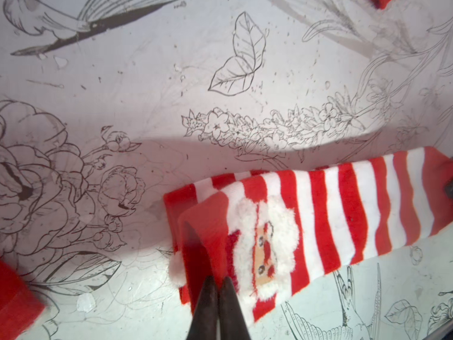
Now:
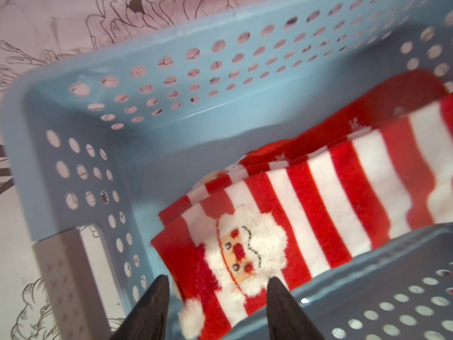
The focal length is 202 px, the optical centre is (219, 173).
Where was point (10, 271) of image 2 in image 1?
out of view
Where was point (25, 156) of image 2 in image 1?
out of view
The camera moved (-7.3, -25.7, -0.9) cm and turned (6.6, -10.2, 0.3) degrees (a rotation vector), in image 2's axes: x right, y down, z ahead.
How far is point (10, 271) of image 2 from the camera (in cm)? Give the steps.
Same point in image 1: out of view, so can't triangulate
Depth ≈ 14.9 cm
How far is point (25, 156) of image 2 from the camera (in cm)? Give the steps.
Same point in image 1: out of view, so can't triangulate
Depth ≈ 8.3 cm
